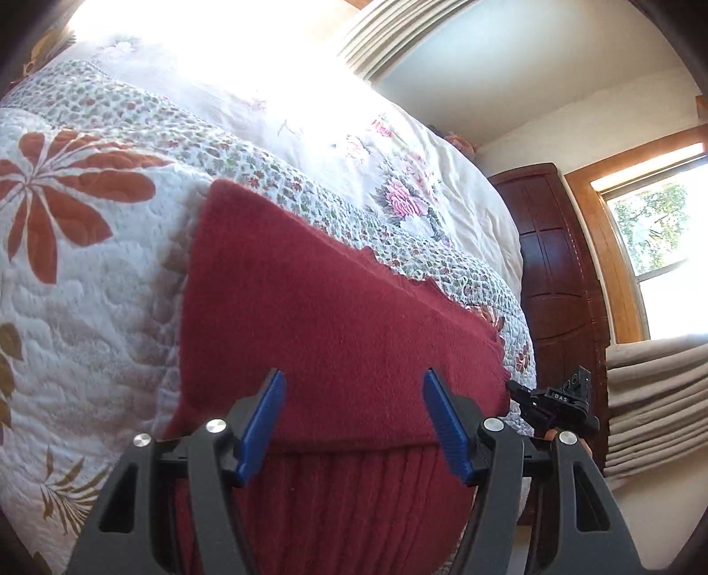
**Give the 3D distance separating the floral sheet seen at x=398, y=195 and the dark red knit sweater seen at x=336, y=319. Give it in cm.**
~58.9 centimetres

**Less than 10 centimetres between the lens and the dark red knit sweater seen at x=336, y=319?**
No

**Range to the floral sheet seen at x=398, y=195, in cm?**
~69.1 centimetres

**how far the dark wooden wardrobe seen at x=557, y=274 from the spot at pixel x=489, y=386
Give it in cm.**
~101.4 centimetres

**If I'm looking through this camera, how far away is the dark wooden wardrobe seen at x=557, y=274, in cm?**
~98.2 centimetres

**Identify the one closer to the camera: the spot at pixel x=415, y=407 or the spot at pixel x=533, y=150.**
The spot at pixel x=415, y=407

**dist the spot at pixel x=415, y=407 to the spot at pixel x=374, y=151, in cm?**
~72.8 centimetres

